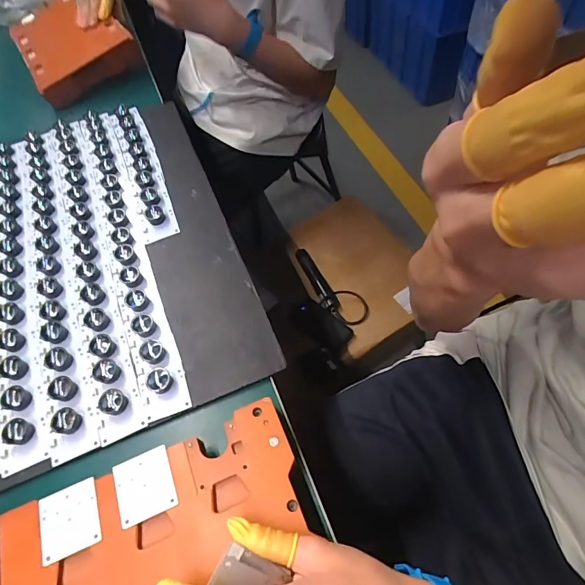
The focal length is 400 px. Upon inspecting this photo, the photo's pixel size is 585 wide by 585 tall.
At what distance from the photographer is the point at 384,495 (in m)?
0.468

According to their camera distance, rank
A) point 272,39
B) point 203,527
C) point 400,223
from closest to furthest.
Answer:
point 203,527, point 272,39, point 400,223

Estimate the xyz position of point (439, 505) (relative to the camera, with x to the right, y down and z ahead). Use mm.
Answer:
(170, 246, 462)

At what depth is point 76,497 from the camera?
0.316m

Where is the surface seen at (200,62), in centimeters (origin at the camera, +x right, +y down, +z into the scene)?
(-17.6, -43.9, 76.5)

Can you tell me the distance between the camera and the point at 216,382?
38.2 cm

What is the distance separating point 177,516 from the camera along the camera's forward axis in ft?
0.999

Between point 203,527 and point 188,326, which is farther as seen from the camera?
point 188,326

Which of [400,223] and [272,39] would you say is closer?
[272,39]

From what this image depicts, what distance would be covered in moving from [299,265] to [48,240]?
0.683 meters

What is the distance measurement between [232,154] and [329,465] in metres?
0.624

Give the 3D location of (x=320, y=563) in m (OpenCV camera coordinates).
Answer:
(0.018, 0.171, 0.252)

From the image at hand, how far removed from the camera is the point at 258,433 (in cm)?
33.0

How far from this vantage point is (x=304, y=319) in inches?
38.55

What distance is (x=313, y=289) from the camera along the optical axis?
104.5cm

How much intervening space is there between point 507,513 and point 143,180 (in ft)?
1.930

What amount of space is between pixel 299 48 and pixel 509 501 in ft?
2.340

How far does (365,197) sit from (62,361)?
1459mm

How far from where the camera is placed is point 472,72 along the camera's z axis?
4.455 ft

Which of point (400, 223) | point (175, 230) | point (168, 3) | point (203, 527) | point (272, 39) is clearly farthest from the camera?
point (400, 223)

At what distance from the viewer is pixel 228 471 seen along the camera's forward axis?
318 millimetres

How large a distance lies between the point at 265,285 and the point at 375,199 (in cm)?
87.7

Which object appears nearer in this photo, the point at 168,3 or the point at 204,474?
the point at 204,474
